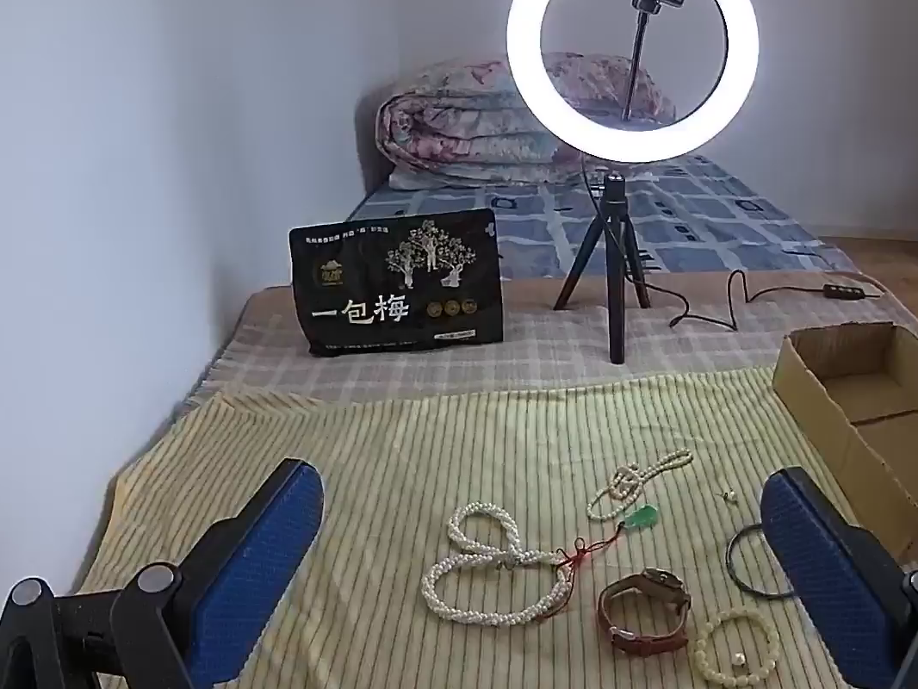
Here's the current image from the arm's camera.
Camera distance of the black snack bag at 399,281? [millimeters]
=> 577
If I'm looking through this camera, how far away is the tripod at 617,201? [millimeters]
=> 577
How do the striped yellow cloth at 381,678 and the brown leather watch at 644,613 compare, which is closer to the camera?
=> striped yellow cloth
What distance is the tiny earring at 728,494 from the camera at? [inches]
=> 15.4
